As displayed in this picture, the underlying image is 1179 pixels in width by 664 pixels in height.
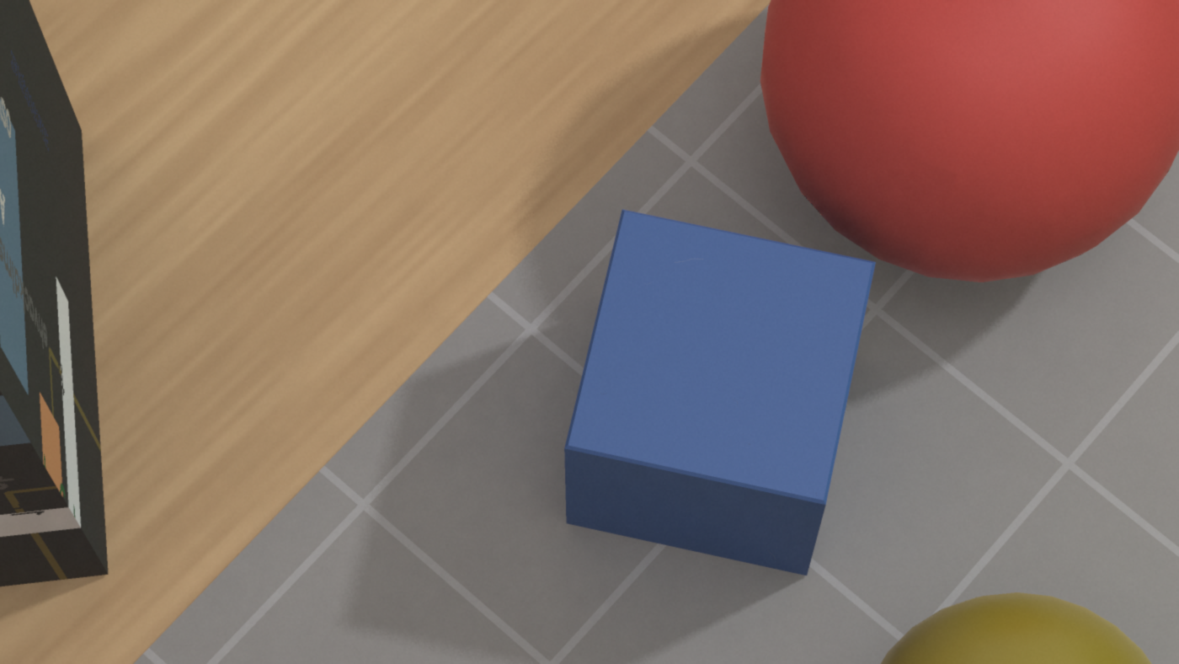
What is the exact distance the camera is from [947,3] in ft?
1.606

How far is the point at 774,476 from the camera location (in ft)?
1.599

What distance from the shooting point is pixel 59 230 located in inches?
20.26

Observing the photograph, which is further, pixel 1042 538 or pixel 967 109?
pixel 1042 538

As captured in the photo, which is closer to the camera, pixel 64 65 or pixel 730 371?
pixel 730 371

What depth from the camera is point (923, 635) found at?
482 millimetres

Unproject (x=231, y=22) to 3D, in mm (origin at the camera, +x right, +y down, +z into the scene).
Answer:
(-73, -63, 571)

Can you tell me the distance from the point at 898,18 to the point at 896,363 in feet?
0.264

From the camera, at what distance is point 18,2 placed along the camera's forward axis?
495mm

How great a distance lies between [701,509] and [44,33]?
173mm

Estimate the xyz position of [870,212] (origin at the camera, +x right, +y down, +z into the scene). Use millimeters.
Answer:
(51, -21, 507)

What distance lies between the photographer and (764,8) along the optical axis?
0.572 metres

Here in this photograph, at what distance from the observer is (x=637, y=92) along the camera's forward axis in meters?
0.565

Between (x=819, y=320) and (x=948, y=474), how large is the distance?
5.6 centimetres

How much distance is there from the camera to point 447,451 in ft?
1.764

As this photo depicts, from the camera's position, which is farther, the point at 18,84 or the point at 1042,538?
the point at 1042,538

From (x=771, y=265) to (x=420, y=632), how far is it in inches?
3.79
